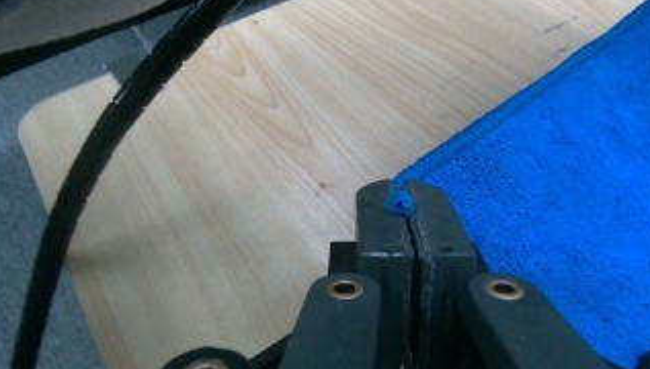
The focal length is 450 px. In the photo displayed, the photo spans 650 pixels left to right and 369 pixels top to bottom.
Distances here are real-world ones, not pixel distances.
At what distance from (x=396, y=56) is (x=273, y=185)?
12.4 centimetres

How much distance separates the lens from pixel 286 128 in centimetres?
25.4

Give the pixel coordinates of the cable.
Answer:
[130, 117]

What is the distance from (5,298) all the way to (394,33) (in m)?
0.993

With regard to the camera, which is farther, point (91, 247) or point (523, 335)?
point (91, 247)

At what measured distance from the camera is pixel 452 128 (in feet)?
0.788

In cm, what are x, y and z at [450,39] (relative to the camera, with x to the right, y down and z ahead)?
(8.3, -9.6, 29.1)

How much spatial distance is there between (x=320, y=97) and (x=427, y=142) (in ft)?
0.236

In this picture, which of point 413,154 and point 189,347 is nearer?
point 189,347

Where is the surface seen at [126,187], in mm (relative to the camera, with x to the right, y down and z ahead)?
(-102, 2, 238)

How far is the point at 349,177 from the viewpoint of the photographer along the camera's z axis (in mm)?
226

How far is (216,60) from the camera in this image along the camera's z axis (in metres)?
0.302

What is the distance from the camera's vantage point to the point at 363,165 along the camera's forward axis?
0.755ft

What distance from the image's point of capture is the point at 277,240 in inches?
8.15

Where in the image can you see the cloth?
[642,189]

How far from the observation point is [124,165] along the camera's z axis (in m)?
0.248

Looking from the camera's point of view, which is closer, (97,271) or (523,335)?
(523,335)

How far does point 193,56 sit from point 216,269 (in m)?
0.168

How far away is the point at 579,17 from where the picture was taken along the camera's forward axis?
29.5cm
